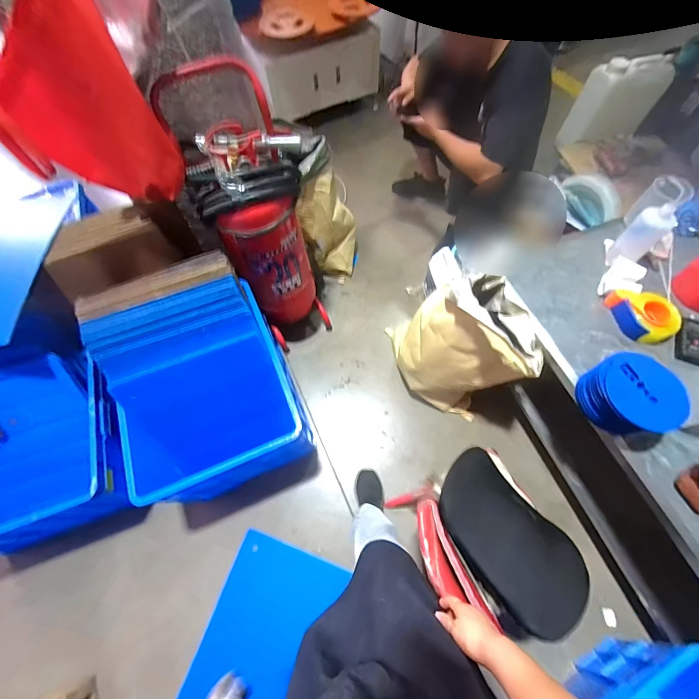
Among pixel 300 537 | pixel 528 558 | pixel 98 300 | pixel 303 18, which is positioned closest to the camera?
pixel 528 558

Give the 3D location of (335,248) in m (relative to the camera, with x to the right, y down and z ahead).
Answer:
(-0.062, -0.456, 1.478)

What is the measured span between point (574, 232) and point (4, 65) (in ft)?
5.226

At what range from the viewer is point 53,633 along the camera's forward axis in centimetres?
115.0

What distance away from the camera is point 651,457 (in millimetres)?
827

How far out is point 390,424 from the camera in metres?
1.313

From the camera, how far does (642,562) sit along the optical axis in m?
1.282

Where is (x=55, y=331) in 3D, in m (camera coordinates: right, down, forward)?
(-0.877, -0.052, 0.975)

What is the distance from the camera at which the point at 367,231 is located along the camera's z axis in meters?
1.647

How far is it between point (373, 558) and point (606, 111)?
2.258 m

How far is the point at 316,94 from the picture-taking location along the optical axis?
6.175 feet

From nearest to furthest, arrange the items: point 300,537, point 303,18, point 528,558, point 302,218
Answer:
point 528,558 < point 300,537 < point 302,218 < point 303,18

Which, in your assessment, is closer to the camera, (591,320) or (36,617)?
(591,320)

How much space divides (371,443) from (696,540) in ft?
2.945

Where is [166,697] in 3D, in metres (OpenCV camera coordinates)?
(-0.568, 1.080, 1.013)

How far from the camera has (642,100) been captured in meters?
1.609

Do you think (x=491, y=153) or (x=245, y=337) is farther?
(x=491, y=153)

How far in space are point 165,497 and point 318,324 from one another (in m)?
0.852

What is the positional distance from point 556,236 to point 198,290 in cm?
126.6

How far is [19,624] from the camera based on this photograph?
119.0cm

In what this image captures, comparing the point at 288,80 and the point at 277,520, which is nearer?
the point at 277,520

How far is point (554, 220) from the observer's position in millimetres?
1219

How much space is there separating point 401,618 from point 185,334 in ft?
2.704
